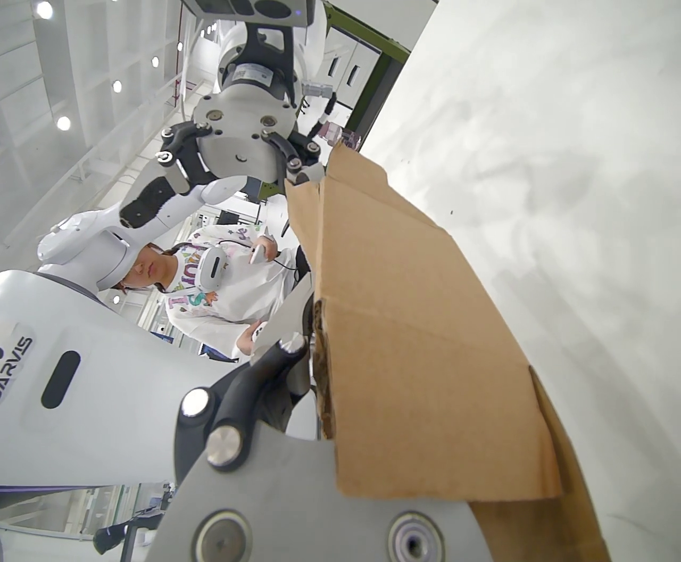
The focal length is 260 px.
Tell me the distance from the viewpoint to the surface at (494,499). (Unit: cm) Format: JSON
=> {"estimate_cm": 5.7}
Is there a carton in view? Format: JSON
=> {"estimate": true}
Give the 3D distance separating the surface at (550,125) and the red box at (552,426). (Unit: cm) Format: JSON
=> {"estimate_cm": null}
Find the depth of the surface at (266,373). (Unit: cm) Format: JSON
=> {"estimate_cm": 7.5}
